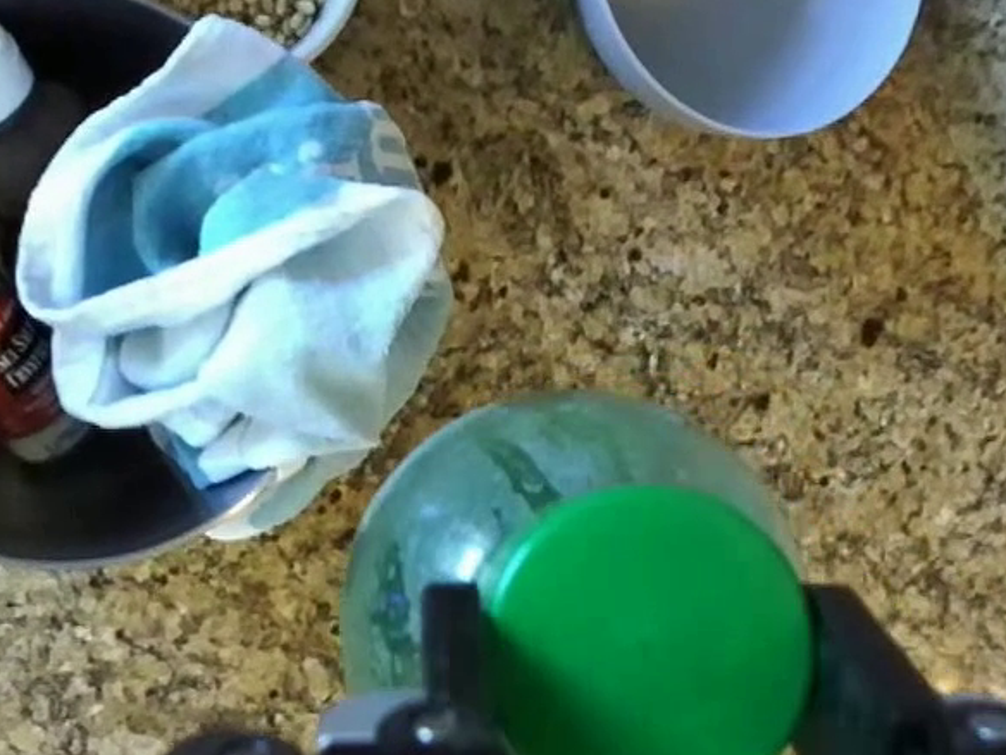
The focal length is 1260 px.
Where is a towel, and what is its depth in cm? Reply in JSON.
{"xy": [236, 293], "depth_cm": 40.5}
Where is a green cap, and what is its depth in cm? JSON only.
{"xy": [650, 661], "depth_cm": 15.3}
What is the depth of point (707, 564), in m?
0.15
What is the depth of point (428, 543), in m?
0.18
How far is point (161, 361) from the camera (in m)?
0.43
